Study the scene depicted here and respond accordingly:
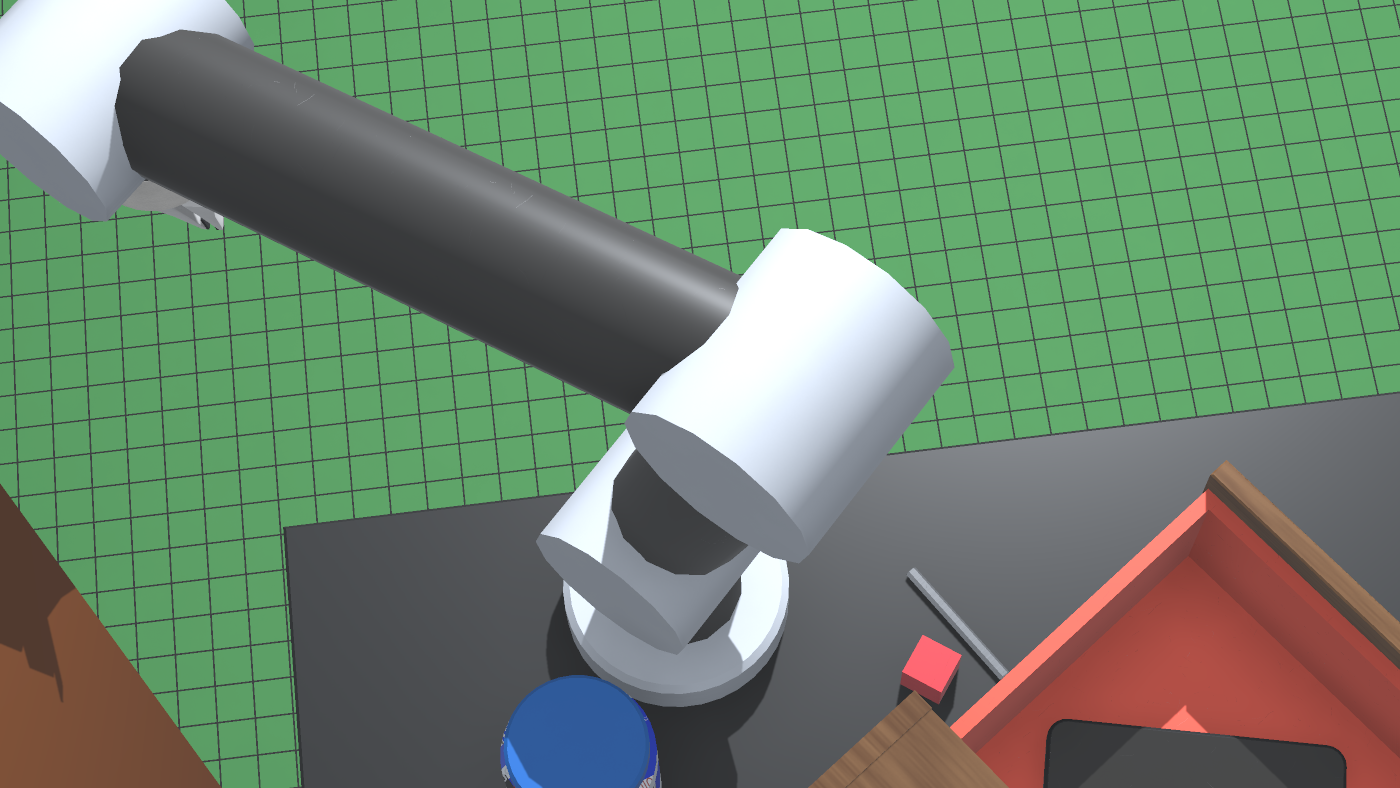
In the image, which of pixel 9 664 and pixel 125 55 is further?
pixel 9 664

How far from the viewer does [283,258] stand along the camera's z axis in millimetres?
2610

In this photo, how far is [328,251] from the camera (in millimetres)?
1261

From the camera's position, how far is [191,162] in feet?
4.18

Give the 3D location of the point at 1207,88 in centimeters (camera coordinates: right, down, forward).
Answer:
(47.8, -28.8, 265.7)

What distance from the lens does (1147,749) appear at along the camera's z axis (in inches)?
57.55

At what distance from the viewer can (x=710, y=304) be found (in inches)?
47.11

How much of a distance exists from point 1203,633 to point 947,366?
0.35 metres

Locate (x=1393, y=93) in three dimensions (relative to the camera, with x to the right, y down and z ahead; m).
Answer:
(0.652, -0.283, 2.651)

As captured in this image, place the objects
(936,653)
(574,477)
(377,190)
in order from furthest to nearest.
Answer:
(574,477)
(936,653)
(377,190)

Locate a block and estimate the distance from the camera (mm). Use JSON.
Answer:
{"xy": [930, 669], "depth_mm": 1591}

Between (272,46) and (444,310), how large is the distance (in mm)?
1508

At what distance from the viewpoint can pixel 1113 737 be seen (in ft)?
4.80

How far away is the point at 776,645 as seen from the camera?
5.296 ft

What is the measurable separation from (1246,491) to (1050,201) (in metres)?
1.21

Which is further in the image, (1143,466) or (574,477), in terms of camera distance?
(574,477)

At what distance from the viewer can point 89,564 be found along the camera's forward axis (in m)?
2.50

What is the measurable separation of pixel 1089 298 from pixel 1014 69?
24.5 cm
